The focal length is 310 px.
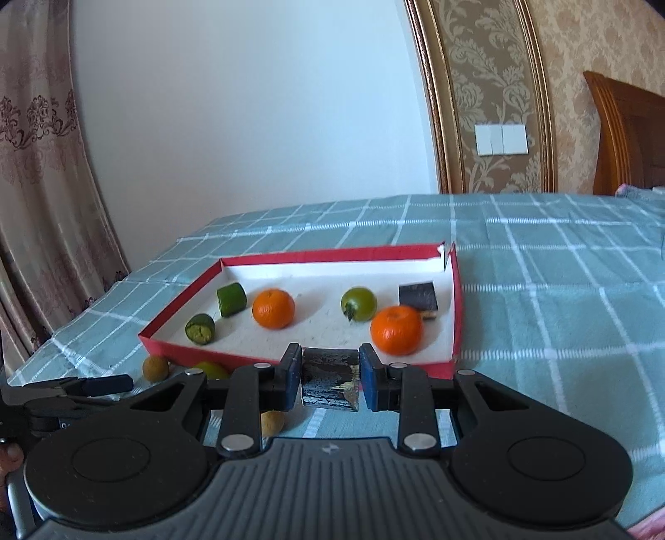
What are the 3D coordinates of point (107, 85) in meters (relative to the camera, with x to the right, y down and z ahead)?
(-0.832, -0.715, 0.767)

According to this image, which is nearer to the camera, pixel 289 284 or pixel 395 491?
pixel 395 491

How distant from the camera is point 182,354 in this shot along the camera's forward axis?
0.264 metres

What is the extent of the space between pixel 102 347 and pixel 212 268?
203 mm

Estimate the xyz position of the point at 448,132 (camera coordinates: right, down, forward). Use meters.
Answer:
(0.321, -0.390, 0.732)

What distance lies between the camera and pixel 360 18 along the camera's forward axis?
67.2cm

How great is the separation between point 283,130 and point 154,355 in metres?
0.784

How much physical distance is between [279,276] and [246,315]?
85mm

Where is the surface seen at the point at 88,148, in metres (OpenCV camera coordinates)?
(-0.956, -0.506, 0.875)

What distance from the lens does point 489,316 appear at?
0.262m

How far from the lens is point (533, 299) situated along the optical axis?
0.869 feet

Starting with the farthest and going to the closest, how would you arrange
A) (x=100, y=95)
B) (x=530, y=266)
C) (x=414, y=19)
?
1. (x=100, y=95)
2. (x=414, y=19)
3. (x=530, y=266)

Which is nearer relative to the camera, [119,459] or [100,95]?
[119,459]

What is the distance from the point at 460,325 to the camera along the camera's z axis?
0.217m

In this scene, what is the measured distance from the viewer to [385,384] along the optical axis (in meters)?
0.093

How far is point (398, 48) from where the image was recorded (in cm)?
71.0

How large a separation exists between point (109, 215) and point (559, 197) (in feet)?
4.760

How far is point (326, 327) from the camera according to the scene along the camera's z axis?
29.9 centimetres

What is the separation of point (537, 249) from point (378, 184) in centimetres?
62.6

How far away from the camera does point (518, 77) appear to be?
0.632 m

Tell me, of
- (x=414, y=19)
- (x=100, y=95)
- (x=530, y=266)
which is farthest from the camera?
(x=100, y=95)

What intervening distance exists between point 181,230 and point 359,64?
2.695 feet

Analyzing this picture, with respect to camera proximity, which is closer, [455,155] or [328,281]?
[328,281]
